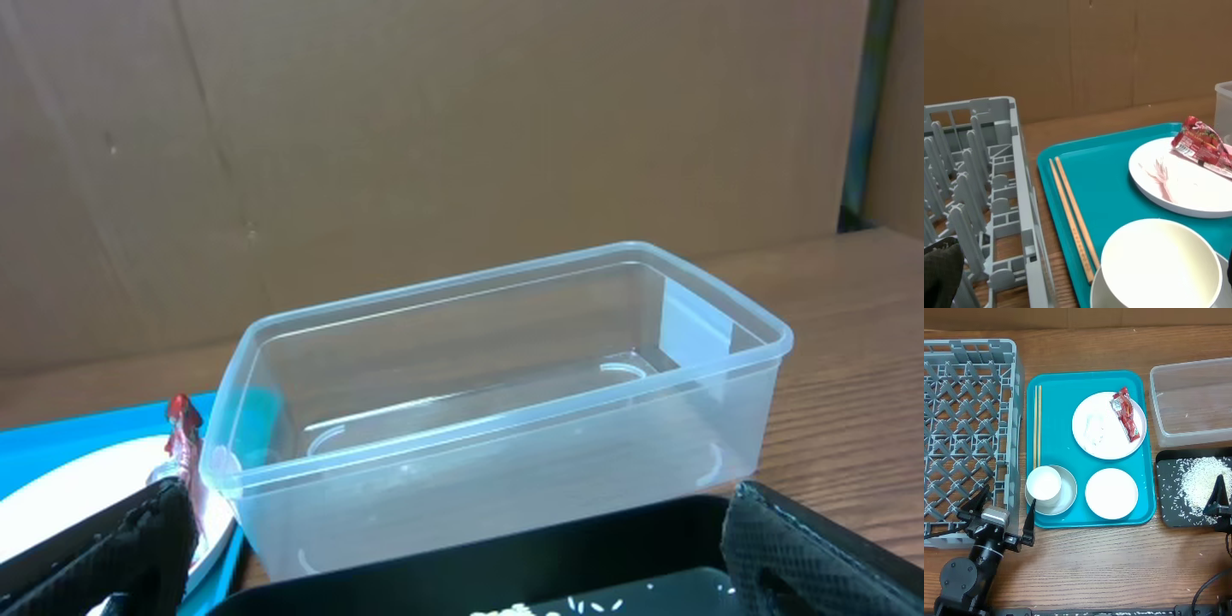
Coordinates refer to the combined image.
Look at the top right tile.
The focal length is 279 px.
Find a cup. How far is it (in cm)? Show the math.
Location: (1160, 260)
Edge pixels: (1101, 263), (1220, 263)
Apparent size = 1220 - 1101 = 119 px
Actual size ≈ 7.6 cm
Depth = focal length × actual size / apparent size = 279 × 7.6 / 119 = 17.8 cm
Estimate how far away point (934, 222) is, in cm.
33.9
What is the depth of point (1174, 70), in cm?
65.9
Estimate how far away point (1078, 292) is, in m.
0.25
